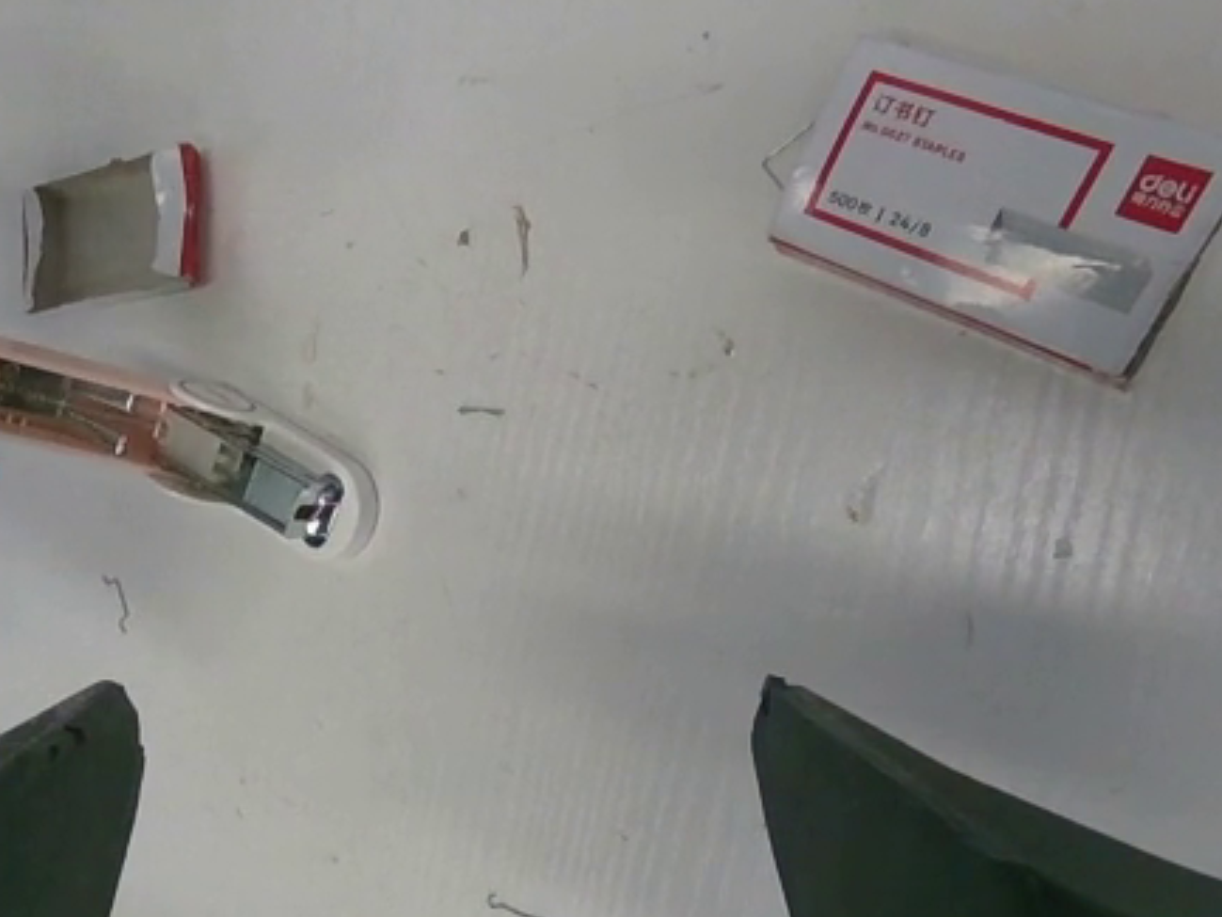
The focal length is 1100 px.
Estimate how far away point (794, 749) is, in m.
0.135
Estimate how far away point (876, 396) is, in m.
0.210
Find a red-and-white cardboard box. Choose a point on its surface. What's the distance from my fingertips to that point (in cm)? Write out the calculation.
Where the fingertips would meet: pixel (447, 708), depth ≈ 14.9 cm
Red-and-white cardboard box: pixel (1039, 215), depth ≈ 18.2 cm
Forward = object depth − fingertip depth = 18.2 − 14.9 = 3.3 cm
Right of the fingertips ≈ 9.9 cm
Down from the fingertips ≈ -7.8 cm
Distance = √(forward² + right² + down²) = √(3.3² + 9.9² + (-7.8)²) = 13.0 cm
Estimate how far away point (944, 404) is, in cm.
20.3
